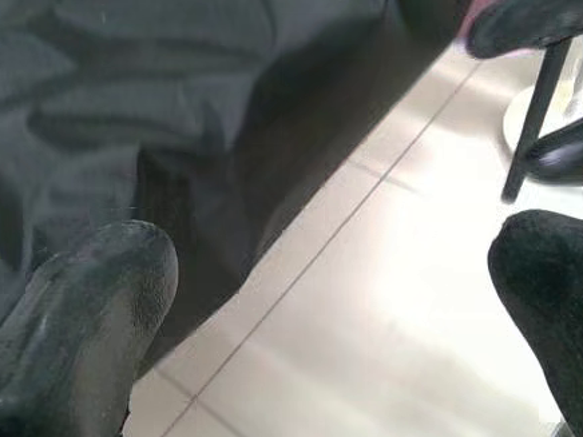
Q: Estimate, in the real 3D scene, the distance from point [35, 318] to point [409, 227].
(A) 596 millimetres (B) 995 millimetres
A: B
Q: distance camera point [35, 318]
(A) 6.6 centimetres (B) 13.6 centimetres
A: A
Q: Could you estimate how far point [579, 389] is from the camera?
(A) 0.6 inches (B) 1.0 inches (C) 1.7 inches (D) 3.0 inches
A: D
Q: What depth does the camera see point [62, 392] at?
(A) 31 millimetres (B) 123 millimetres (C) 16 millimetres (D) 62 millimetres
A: D
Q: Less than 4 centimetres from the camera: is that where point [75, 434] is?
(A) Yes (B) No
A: B
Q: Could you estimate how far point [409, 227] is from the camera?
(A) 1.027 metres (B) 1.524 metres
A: A
